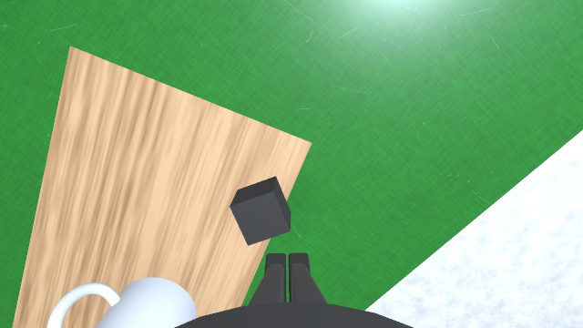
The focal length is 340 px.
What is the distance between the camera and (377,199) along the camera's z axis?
0.306 meters

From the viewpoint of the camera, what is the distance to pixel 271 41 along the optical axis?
0.883 ft

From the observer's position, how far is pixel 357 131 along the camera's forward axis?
0.289 m

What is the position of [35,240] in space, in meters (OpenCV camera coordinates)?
(-0.242, 0.073, 0.322)

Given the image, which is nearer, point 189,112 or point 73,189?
point 189,112

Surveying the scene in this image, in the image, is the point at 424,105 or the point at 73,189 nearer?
the point at 424,105

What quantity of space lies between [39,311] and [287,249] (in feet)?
0.860

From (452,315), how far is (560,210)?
58.4cm

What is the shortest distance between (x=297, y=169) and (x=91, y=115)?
7.10 inches

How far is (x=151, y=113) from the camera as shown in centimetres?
28.6

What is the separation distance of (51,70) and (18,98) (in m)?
0.040

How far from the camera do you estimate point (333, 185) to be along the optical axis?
0.993ft

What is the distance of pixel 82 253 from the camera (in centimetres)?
32.6

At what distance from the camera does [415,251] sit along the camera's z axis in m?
0.321

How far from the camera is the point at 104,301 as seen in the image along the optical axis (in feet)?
1.118

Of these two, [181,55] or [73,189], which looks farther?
[73,189]

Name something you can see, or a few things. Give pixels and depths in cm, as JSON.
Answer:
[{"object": "block", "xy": [261, 210], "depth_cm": 27.0}]

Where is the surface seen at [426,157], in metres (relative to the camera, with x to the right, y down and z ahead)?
(0.117, -0.006, 0.294)
